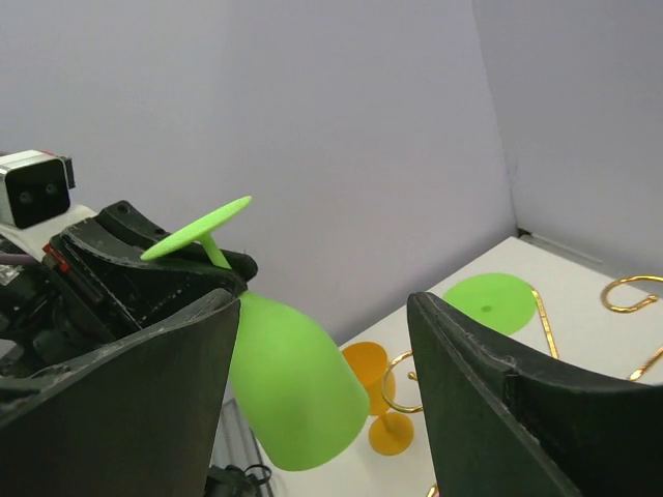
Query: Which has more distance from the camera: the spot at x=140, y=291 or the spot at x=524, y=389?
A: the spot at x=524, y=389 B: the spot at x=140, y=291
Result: B
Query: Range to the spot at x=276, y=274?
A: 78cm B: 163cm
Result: A
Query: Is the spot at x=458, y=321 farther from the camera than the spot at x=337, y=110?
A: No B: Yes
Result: A
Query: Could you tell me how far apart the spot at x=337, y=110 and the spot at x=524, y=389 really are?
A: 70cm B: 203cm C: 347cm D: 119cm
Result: A
